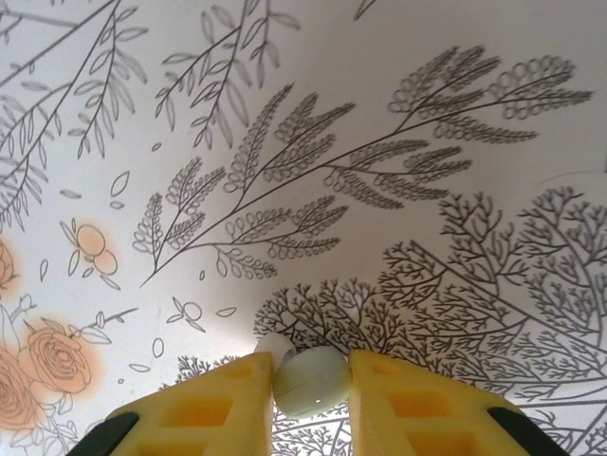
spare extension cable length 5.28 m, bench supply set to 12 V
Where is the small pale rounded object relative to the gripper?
between the two yellow fingers
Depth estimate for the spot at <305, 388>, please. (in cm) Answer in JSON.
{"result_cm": 8.7}
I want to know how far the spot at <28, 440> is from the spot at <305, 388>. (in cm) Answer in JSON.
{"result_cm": 13.6}
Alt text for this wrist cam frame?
Yellow gripper fingers at a small pale rounded object over a white surface printed with line-drawn leaves and orange roses.
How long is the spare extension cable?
5.28 m
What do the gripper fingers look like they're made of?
They look like yellow plastic, with dark parts at the outer edges.
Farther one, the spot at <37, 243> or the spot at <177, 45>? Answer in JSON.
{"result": "spot at <37, 243>"}
